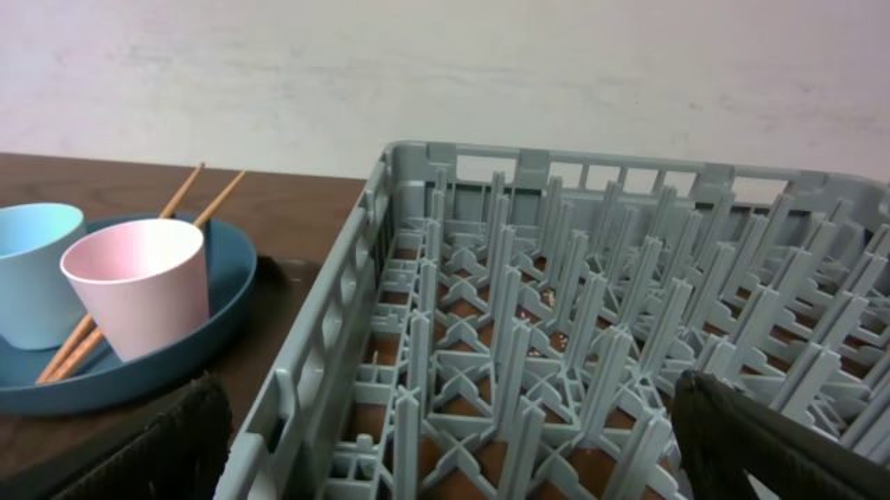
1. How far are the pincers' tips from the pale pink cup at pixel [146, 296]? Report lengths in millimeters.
240 millimeters
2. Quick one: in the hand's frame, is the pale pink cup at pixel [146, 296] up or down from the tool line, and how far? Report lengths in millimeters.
down 64 millimeters
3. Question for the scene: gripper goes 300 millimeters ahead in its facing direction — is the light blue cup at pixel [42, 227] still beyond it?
no
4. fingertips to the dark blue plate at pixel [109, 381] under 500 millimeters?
yes
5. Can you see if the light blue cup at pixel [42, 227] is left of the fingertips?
yes
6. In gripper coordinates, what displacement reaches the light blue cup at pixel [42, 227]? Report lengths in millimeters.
left 281 millimeters, down 46 millimeters and forward 217 millimeters
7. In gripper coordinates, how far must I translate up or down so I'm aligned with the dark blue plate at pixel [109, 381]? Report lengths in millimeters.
down 100 millimeters
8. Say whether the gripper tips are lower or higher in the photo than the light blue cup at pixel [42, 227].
lower
